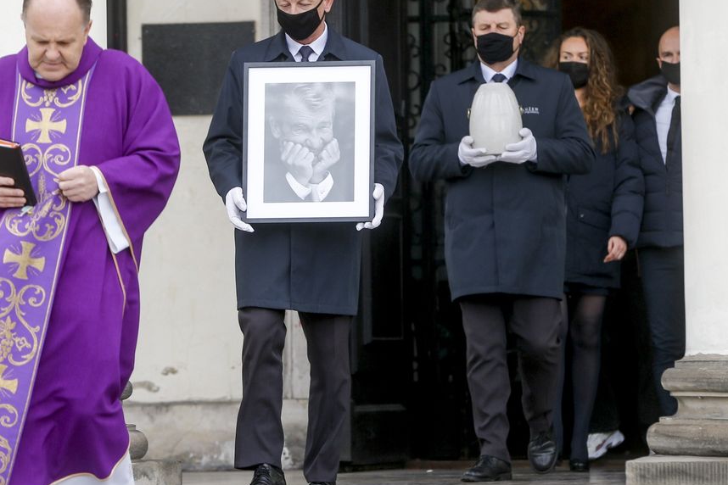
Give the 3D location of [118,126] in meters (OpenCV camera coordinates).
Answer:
(-0.73, -0.35, 10.30)

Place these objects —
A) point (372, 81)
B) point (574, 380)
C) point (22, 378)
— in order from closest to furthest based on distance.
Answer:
1. point (22, 378)
2. point (372, 81)
3. point (574, 380)

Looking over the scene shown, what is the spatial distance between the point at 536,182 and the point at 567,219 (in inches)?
69.3

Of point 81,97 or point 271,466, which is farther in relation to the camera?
point 271,466

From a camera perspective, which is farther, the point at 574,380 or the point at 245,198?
the point at 574,380

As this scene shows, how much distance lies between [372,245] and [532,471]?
56.5 inches

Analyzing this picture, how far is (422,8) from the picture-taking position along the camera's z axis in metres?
17.1

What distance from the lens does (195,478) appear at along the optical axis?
617 inches

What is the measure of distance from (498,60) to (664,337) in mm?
1764

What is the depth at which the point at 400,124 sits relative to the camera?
54.4 ft

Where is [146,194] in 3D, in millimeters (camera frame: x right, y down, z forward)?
(-646, -142, 10223)

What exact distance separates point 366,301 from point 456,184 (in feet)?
6.41

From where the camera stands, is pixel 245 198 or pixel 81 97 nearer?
pixel 81 97

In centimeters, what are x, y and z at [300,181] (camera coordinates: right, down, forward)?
(-23, -22, 1237)

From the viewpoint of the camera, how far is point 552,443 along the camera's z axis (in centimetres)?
1435

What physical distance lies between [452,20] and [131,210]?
23.5 feet

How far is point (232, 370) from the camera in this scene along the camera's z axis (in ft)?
54.2

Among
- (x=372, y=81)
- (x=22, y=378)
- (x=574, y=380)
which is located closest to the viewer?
(x=22, y=378)

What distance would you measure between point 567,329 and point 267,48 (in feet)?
10.7

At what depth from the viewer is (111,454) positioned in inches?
394

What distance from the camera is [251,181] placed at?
12.4 m

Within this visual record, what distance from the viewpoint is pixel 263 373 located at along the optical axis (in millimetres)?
12520

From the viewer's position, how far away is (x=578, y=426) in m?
15.5
